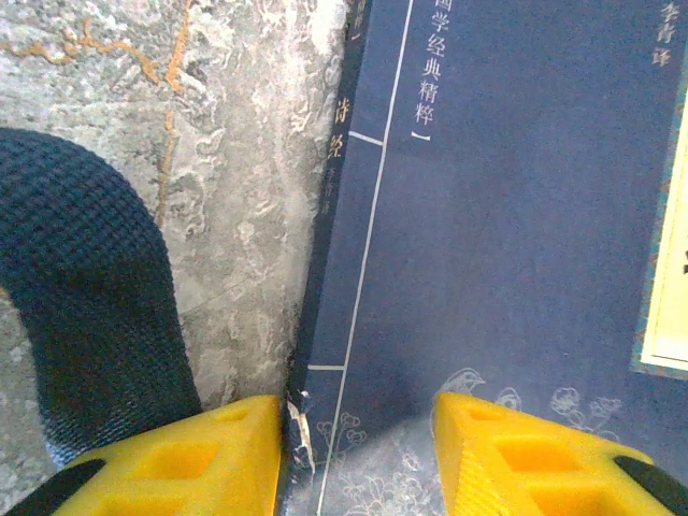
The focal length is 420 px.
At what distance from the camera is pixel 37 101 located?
70 millimetres

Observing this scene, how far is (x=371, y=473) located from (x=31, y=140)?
0.091 meters

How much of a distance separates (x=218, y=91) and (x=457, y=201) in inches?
2.20

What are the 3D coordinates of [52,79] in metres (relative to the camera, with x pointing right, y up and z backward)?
(-0.050, 0.030, -0.071)

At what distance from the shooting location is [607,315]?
10.7cm

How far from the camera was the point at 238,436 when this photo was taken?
70 mm

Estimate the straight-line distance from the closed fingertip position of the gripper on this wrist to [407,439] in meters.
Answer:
0.014

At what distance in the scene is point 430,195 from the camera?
0.307ft

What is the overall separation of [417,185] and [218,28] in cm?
5.1

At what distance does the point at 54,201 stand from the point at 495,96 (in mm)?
91

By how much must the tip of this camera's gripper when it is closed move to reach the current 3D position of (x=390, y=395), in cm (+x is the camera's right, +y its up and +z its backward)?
(0.8, 0.5, 0.0)

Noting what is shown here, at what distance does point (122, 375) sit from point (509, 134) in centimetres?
9.6

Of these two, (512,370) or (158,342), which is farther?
(512,370)

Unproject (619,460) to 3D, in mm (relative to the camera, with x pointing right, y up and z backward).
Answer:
(40, -30, -61)

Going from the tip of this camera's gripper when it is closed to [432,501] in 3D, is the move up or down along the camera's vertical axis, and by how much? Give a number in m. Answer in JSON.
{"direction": "down", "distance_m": 0.024}

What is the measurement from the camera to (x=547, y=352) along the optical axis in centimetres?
10.3

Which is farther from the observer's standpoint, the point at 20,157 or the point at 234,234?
the point at 234,234

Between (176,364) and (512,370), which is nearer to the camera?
(176,364)

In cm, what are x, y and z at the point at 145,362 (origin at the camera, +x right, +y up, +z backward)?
(-3.6, -1.8, -7.4)

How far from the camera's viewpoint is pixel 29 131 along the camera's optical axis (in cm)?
6.6

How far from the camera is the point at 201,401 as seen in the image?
0.088 metres

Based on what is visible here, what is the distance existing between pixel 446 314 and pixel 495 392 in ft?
0.077

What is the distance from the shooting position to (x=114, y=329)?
0.231ft

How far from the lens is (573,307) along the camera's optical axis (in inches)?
4.13

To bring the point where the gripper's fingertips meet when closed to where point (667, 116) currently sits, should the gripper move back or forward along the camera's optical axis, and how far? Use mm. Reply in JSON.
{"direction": "forward", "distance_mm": 26}
